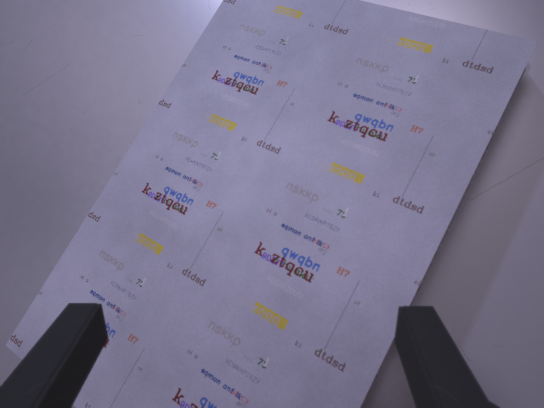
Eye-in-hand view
[request] From the wrist camera view, is point <488, 202> on the gripper's left side?
[reply] No
[request] am I lined up on the book at pixel <282, 205> to within 2.1 cm
[reply] Yes
[request] What left-right and up-down translation of the end effector aligns it with point <341, 353>, leaving depth alone? Use a full sentence.
[reply] In the plane at right angles to the fingers, the tool must move to align with point <341, 353> by 3.2 cm to the right and 3.6 cm down.
[request] How far does the TCP still need to travel forward to reach the level of the book at pixel <282, 205>? Use a full sentence.
[reply] To be level with the book at pixel <282, 205>, the gripper must still advance 7.3 cm.
[request] Along the gripper's pointing direction, would point <532, 23> lie beyond a 20 cm advance?
[reply] No
[request] Suppose you drive the end effector forward by 9 cm. Would you still come up short of point <488, 202>?
[reply] No
